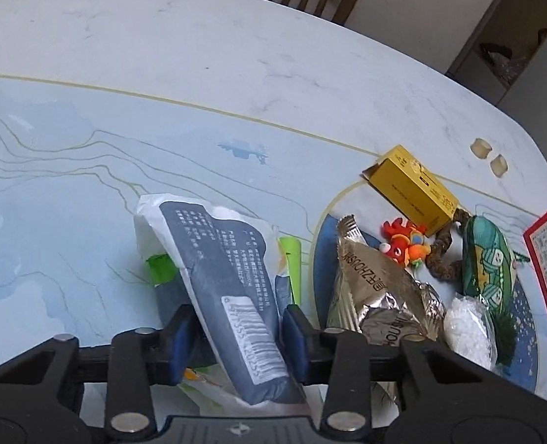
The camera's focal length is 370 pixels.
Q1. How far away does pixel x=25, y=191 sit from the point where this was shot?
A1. around 0.188 m

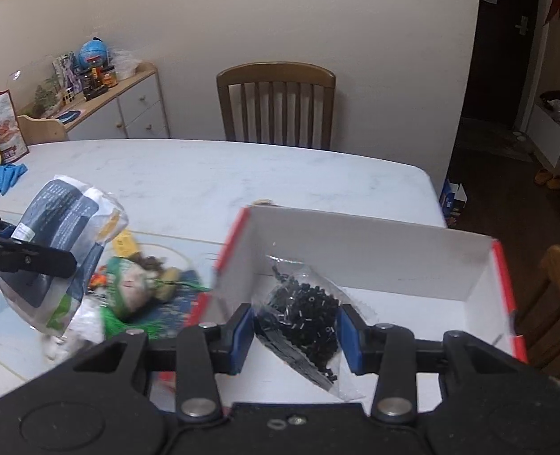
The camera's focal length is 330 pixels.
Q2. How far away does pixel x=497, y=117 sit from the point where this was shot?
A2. around 2.452 m

